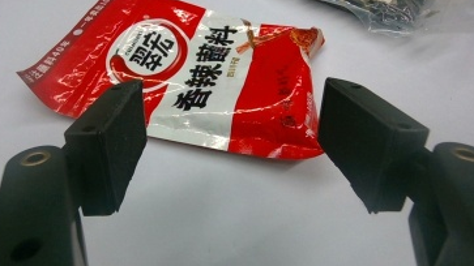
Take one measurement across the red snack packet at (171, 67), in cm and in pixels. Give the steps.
Actual size: about 20.7 cm
Endpoints: (60, 40), (314, 102)
Size in pixels = sqrt((314 - 60)^2 + (102 - 40)^2) = 261 px
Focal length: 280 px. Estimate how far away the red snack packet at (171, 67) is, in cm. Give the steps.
Distance from the camera = focal length * actual size / size in pixels = 280 * 20.7 / 261 = 22.2 cm
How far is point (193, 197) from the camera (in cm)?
16.9
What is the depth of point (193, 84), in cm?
22.1
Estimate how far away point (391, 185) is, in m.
0.08
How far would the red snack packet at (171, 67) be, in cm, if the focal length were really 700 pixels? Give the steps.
Distance from the camera = focal length * actual size / size in pixels = 700 * 20.7 / 261 = 55.5 cm
